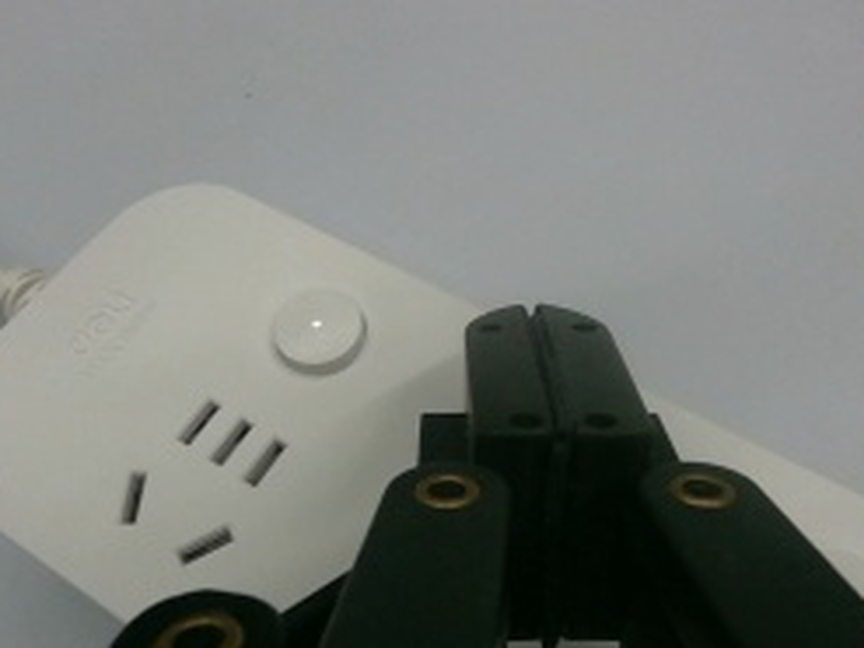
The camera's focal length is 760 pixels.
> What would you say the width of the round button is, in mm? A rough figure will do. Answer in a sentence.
A grasp on the round button requires a jaw opening of about 15 mm.
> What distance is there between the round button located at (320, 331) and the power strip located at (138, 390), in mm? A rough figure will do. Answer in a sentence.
The distance separating the round button and the power strip is roughly 29 mm.
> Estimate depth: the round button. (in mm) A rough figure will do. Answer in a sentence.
In this image, the depth of the round button is roughly 117 mm.
